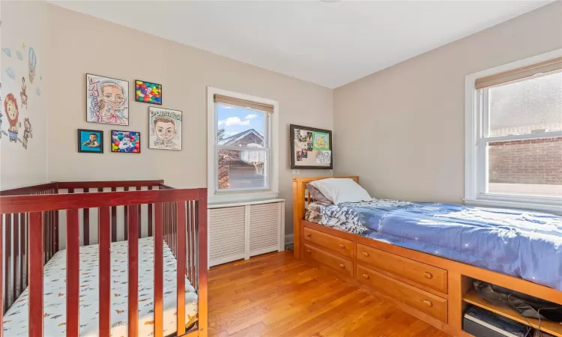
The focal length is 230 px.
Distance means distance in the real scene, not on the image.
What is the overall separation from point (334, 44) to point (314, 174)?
1760 millimetres

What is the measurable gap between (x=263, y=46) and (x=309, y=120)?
130cm

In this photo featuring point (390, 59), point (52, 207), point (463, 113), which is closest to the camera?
point (52, 207)

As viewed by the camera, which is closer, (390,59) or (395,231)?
(395,231)

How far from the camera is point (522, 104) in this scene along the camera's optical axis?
2094 millimetres

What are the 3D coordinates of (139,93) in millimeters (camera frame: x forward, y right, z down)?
(2197, -1336, -709)

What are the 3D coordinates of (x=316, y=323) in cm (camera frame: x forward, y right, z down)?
(158, 24, 105)

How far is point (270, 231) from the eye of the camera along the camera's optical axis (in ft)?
9.60

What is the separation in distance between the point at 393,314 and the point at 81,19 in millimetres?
3445

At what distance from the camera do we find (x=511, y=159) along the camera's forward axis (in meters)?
2.16

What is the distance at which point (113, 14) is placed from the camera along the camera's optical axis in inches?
79.4

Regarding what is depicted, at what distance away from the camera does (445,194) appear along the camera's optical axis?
249 cm

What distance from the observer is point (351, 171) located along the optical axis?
346 cm

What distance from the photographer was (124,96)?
2135 millimetres

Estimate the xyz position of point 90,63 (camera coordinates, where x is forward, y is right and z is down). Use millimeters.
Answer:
(2012, -1643, -907)

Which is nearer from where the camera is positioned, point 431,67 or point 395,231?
point 395,231

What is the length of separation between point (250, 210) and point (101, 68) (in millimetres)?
1968

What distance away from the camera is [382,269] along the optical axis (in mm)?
1918

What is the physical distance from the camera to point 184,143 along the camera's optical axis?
245cm

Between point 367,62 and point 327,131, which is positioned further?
point 327,131

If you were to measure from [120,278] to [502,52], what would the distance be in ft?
11.2

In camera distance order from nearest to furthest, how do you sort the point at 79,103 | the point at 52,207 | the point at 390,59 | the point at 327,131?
the point at 52,207 < the point at 79,103 < the point at 390,59 < the point at 327,131

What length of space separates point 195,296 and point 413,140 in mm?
2725
